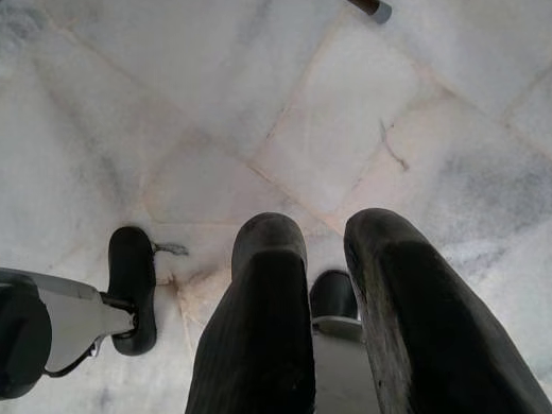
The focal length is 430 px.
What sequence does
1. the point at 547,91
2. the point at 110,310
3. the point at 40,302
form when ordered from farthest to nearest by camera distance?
the point at 547,91 → the point at 110,310 → the point at 40,302

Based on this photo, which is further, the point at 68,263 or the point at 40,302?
the point at 68,263

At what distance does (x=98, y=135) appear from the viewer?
2.170ft

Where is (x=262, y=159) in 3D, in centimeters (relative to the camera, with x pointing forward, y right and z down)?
(63.8, -2.0, -7.0)

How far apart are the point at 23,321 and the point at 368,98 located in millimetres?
510

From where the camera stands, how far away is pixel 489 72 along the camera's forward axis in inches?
24.16

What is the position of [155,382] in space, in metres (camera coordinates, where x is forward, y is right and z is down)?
(0.645, -0.185, 0.269)

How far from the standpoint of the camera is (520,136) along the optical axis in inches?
23.97

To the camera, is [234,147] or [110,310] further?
[234,147]

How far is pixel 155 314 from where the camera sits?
25.53 inches

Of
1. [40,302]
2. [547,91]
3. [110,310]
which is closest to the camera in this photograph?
[40,302]

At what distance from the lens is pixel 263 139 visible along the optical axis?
638 mm

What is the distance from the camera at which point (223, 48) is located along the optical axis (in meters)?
0.646

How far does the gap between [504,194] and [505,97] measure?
0.138 meters

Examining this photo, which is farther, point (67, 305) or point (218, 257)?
point (218, 257)

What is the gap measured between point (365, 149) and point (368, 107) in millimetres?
60

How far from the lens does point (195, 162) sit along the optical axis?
64.7 cm

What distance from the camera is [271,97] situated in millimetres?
639

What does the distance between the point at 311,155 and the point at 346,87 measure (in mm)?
111

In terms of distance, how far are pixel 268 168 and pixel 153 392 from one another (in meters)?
0.384

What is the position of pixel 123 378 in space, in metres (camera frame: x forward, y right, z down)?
(0.650, -0.236, 0.266)

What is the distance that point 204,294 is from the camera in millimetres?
642

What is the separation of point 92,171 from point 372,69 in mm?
450
